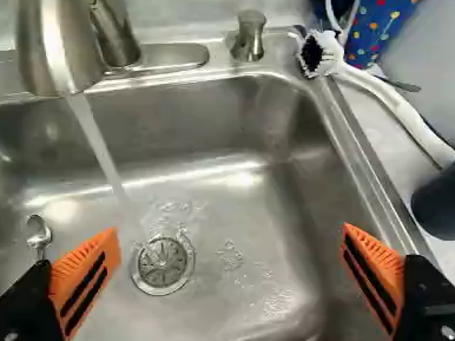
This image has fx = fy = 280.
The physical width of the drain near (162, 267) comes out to 10.7 centimetres.
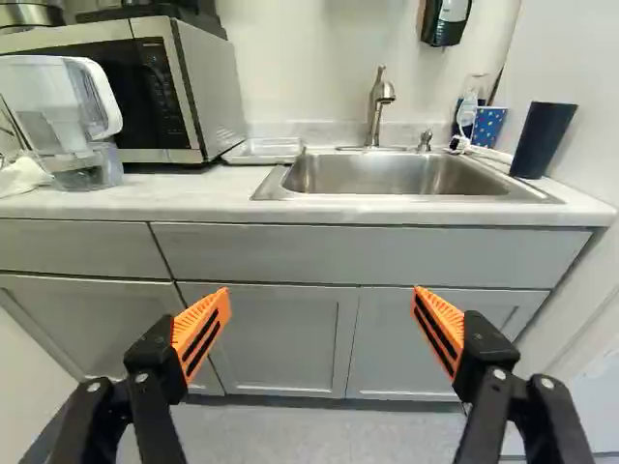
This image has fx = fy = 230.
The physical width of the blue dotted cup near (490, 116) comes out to 8.2 centimetres.
